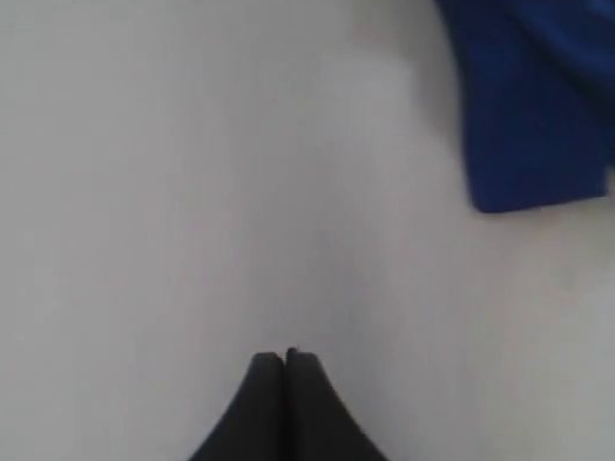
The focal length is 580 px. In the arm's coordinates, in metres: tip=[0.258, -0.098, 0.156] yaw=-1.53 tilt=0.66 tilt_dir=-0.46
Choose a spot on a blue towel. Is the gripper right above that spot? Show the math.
Blue towel: at (555, 59)
Going straight down, the gripper lands at: (161, 378)
Offset right in the image ~ 0.191 m
Offset up in the image ~ 0.164 m
Image right, in the arm's axes = (cos(yaw), sin(yaw)) = (cos(-1.53), sin(-1.53)) = (0.041, -0.999)
Image up, in the arm's axes = (-sin(yaw), cos(yaw)) = (0.999, 0.041)
Move = offset right * image right + offset up * image up = 0.191 * (0.041, -0.999) + 0.164 * (0.999, 0.041) = (0.172, -0.184) m
Target = tip + move = (0.258, -0.098) + (0.172, -0.184) = (0.430, -0.282) m
Length of the move = sqrt(0.172**2 + (-0.184)**2) = 0.252 m
Lined up (within 0.02 m)? 0.252 >= 0.02, so no
